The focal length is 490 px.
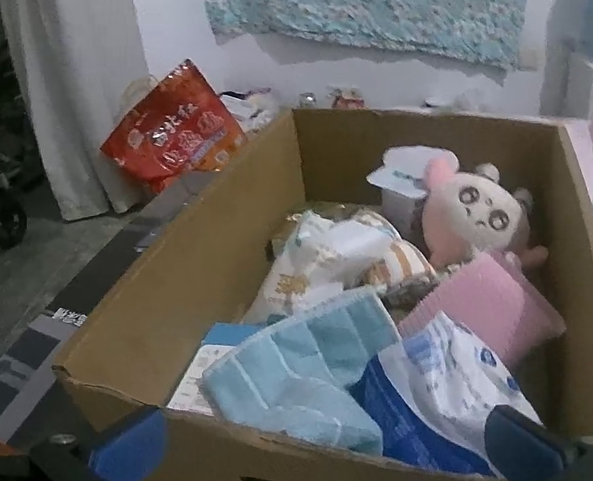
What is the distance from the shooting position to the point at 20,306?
1.340m

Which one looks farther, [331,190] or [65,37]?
[65,37]

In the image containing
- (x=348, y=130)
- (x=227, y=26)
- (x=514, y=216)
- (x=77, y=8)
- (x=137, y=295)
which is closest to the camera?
(x=137, y=295)

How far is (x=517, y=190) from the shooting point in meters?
0.464

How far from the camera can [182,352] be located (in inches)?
13.66

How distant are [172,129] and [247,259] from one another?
127.7 centimetres

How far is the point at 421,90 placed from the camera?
1.981 m

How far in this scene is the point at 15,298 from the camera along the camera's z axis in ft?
4.542

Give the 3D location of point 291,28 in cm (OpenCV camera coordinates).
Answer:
(-3.1, -89.1, 195.1)

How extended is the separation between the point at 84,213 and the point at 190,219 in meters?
1.527

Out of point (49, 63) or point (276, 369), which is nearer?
point (276, 369)

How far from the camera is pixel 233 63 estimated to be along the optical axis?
2.098 meters

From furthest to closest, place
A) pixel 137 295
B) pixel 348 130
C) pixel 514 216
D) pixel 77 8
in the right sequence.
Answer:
pixel 77 8
pixel 348 130
pixel 514 216
pixel 137 295

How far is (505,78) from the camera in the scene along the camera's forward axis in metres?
1.864

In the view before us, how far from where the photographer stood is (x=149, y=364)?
0.312 metres

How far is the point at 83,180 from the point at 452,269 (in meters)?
1.601

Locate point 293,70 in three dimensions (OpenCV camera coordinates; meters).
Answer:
(-0.020, -0.736, 2.064)

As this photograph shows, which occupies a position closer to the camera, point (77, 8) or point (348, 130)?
point (348, 130)

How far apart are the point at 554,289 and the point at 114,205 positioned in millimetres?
1569

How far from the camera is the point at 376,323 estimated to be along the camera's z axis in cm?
33.3

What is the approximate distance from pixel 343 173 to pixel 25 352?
420 millimetres

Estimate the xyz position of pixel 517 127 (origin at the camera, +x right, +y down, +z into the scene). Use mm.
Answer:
(215, -117, 450)

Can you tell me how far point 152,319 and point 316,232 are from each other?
156 millimetres
